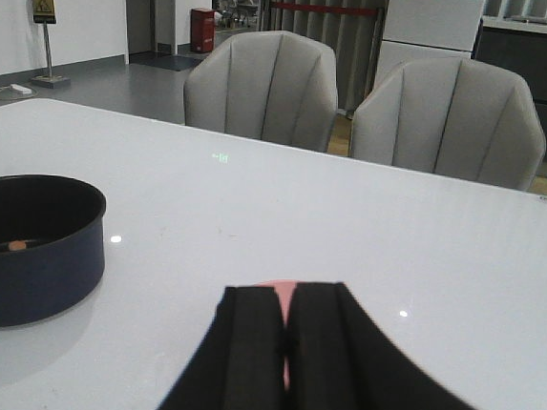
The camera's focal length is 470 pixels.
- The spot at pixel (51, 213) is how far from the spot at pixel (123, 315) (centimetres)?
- roughly 17.8 centimetres
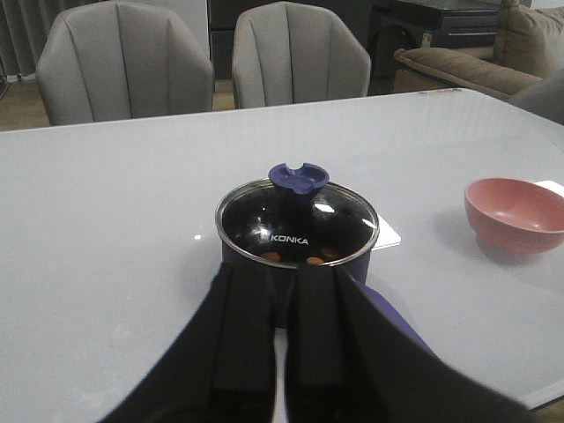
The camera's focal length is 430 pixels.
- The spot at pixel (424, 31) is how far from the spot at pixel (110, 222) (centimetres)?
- roughly 191.0 centimetres
